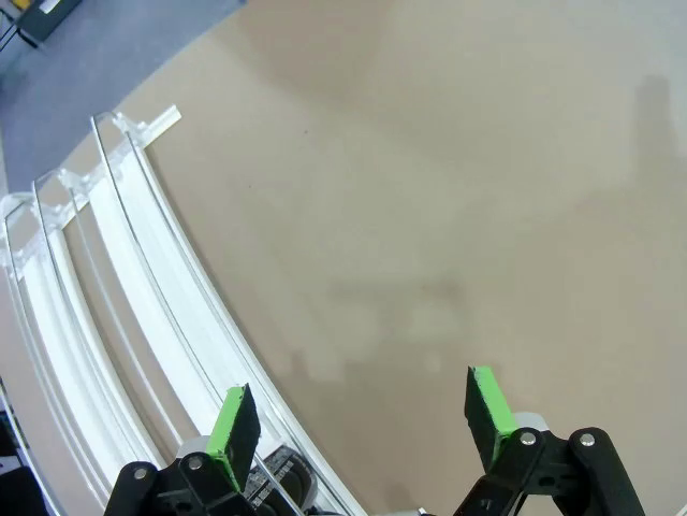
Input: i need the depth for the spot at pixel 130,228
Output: The camera is 27.1 centimetres from the spot at pixel 130,228.
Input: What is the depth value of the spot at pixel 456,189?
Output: Roughly 24.8 centimetres.
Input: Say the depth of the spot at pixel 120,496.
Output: About 7.7 centimetres.
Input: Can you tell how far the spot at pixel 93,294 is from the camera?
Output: The depth is 27.2 centimetres.
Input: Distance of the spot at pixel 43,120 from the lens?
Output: Roughly 111.6 centimetres from the viewpoint.
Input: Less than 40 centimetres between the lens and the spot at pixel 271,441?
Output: yes
